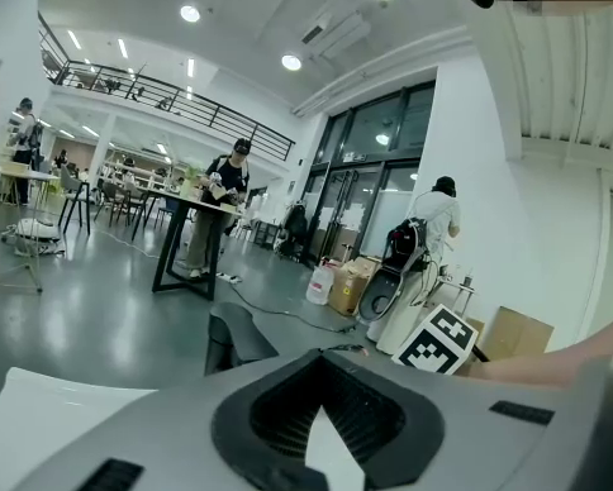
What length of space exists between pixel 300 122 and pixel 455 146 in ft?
17.43

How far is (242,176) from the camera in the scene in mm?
1920

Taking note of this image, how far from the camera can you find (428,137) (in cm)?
229.9

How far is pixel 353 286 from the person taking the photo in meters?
2.08

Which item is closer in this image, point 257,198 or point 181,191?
point 181,191

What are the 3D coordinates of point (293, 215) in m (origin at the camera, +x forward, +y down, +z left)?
(4.500, -0.709, 0.318)

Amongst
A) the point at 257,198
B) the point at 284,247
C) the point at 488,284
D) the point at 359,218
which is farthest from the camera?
the point at 257,198

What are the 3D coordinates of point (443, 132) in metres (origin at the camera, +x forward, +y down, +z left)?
(2.119, -1.656, -1.911)

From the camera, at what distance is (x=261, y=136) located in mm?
5402

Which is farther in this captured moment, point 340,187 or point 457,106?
point 340,187

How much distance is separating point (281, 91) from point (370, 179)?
423.3cm

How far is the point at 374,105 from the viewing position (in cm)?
397.1

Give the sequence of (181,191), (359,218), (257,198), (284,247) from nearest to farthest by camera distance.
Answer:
(181,191), (359,218), (284,247), (257,198)

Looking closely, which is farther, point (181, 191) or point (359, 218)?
point (359, 218)

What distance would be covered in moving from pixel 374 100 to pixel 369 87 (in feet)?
1.21

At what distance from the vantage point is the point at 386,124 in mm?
3535

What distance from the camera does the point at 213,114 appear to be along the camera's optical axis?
4570 millimetres

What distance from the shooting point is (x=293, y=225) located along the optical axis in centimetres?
446.1

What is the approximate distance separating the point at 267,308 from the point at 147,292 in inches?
39.60

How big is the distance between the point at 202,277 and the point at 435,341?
1.99m

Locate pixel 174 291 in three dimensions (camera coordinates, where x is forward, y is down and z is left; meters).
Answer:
(1.359, 0.359, 1.077)

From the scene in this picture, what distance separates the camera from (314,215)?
463.0 centimetres

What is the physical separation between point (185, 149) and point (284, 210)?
3.64 meters
